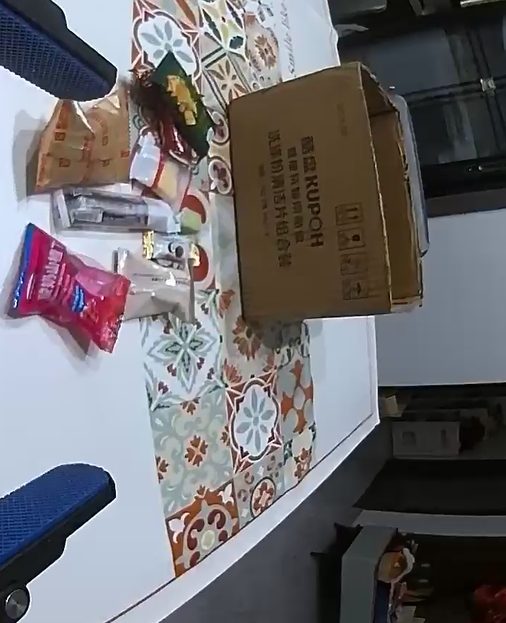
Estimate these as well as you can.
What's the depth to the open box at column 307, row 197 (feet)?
About 1.3 feet

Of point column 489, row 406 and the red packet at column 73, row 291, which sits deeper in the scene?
Point column 489, row 406

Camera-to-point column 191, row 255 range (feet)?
About 1.2 feet

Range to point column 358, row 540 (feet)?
About 7.4 feet

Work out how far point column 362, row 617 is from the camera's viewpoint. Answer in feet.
About 6.7 feet

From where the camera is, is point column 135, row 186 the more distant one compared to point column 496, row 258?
Nope

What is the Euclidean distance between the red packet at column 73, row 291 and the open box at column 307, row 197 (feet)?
About 0.8 feet

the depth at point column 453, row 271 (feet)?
About 4.7 feet

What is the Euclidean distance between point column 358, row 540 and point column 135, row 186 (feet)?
About 8.1 feet

